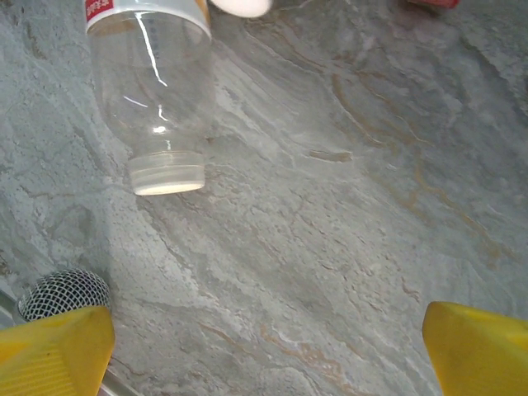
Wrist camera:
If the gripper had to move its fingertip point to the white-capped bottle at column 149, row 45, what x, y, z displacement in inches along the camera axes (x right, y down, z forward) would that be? [-2.3, -4.4, 2.6]
